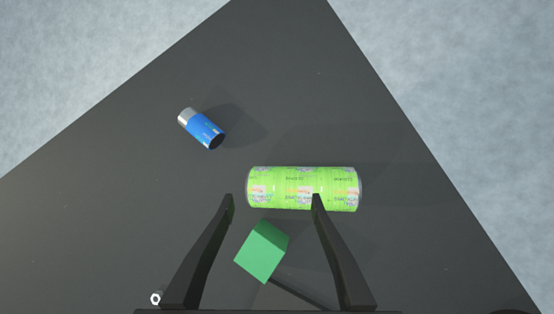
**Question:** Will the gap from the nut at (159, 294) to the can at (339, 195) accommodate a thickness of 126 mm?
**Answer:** yes

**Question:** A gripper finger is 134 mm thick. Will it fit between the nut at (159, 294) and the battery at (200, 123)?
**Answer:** yes

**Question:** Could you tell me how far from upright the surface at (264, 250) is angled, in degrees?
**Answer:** 90

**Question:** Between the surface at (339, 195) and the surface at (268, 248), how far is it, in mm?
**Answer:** 104

